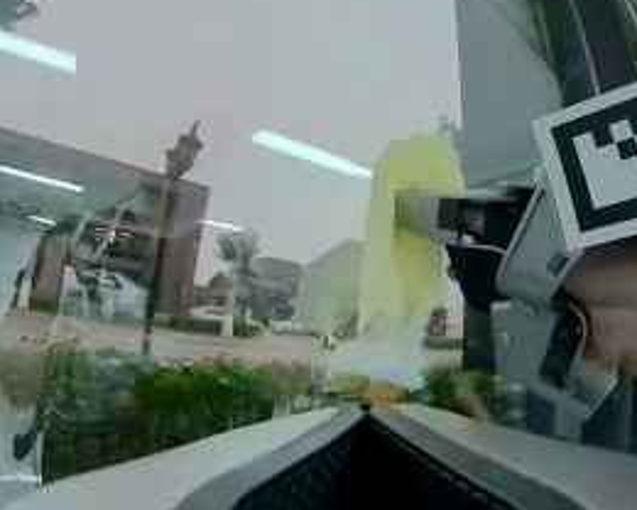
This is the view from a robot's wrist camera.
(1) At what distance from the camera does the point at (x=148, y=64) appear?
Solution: 485 millimeters.
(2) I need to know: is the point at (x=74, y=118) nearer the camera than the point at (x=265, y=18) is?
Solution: Yes.
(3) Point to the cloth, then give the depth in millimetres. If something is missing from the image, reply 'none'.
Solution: (x=412, y=246), 261 millimeters
